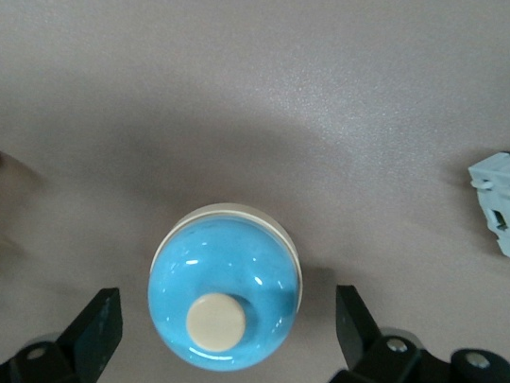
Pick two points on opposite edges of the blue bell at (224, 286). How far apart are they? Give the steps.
Actual size ≈ 5.4 cm
Endpoints: (151, 276), (299, 298)
Size in the image = √((299 - 151)² + (298 - 276)²) = 150 px
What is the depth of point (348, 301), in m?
0.13
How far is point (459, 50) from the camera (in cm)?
14.9
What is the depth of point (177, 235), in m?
0.14
